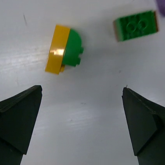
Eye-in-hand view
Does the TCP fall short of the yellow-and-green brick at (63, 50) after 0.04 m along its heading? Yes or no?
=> yes
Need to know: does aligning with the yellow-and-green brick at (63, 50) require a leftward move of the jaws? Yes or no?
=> yes
